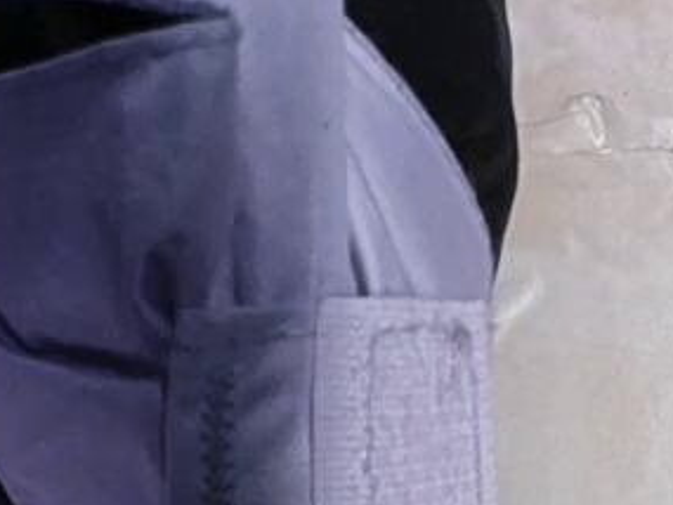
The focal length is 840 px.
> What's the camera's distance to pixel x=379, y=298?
0.062 m.
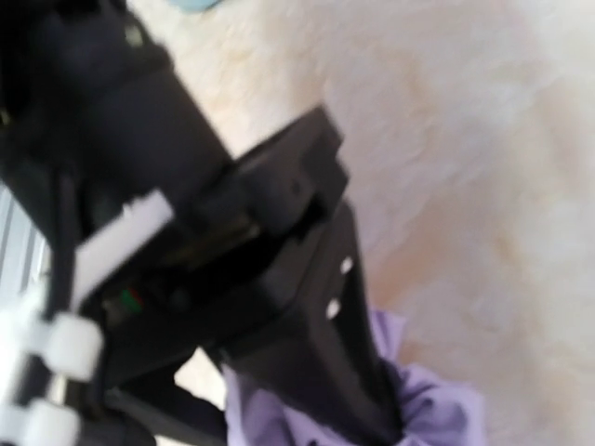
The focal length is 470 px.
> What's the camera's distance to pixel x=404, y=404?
0.149 m.
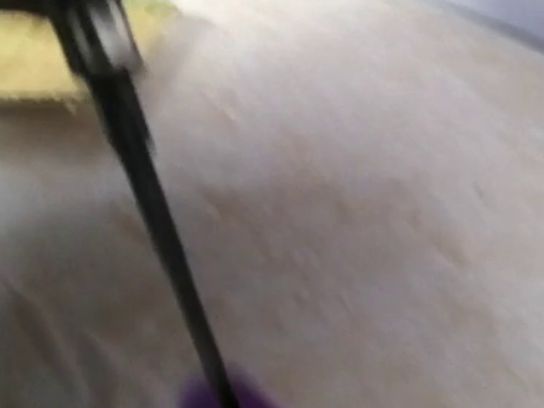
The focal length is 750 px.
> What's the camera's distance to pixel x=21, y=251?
0.467 m.
